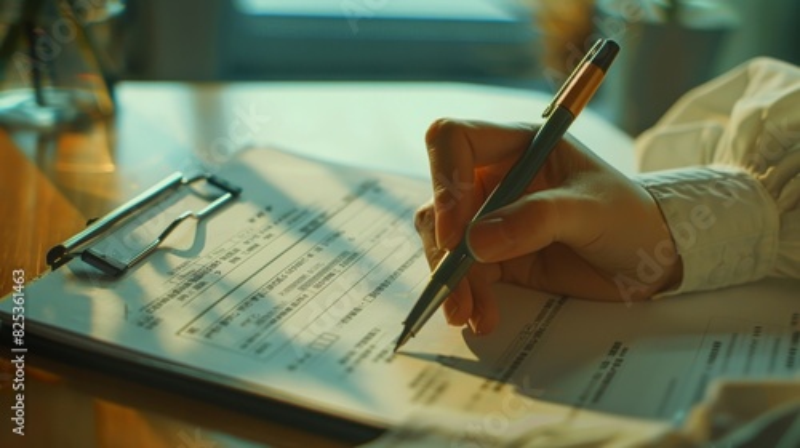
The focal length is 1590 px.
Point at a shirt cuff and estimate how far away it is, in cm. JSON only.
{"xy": [716, 224], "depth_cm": 63.1}
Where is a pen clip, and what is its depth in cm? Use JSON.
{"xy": [572, 77], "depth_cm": 59.3}
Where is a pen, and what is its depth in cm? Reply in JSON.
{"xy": [517, 176], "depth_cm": 58.1}
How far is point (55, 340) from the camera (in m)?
0.559
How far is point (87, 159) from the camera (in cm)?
77.7
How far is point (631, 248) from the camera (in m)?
0.608
